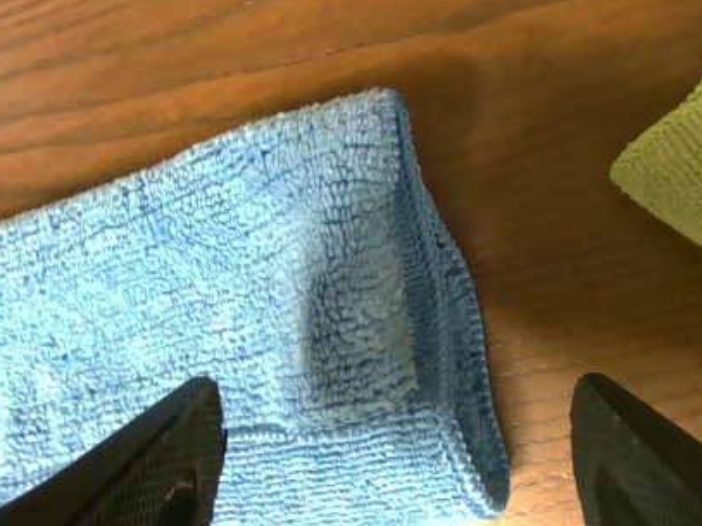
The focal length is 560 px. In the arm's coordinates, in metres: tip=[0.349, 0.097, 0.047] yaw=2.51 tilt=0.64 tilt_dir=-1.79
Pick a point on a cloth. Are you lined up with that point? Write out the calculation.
Cloth: at (254, 268)
Spot straight below the gripper: (426, 392)
Gap right in the picture ≈ -0.044 m
Gap up in the picture ≈ 0.027 m
Picture right, in the arm's axes = (cos(yaw), sin(yaw)) = (cos(2.51), sin(2.51)) = (-0.807, 0.590)
Picture up, in the arm's axes = (-sin(yaw), cos(yaw)) = (-0.590, -0.807)
Move = gap right × picture right + gap up × picture up = -0.044 × (-0.807, 0.590) + 0.027 × (-0.590, -0.807) = (0.020, -0.048) m
Goal = tip + move = (0.349, 0.097) + (0.020, -0.048) = (0.369, 0.049) m
Distance to move = √(0.020² + (-0.048)²) = 0.052 m
Lined up (within 0.02 m)? 0.052 ≥ 0.02, so no
